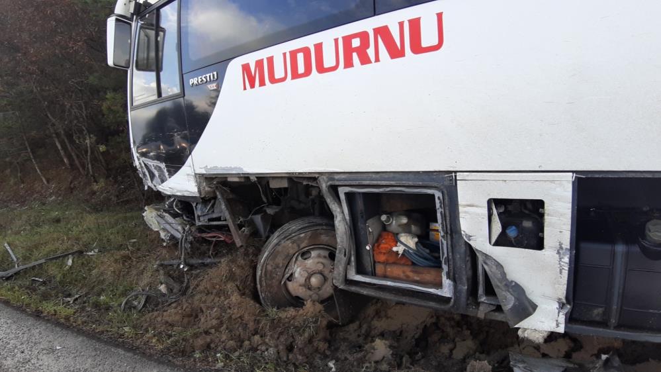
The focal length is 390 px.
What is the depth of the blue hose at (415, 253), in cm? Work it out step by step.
Edge pixels: (393, 249), (441, 263)
True size ~ 31.5 cm
Size in pixels = sqrt((441 - 393)**2 + (263 - 249)**2) = 50 px
Depth = focal length * true size / size in pixels = 390 * 31.5 / 50 = 245.7 cm
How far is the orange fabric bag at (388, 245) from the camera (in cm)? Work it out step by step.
Edge pixels: (374, 260), (410, 260)
True size ~ 23.7 cm
Size in pixels = 410 - 374 = 36 px
Depth = focal length * true size / size in pixels = 390 * 23.7 / 36 = 256.8 cm
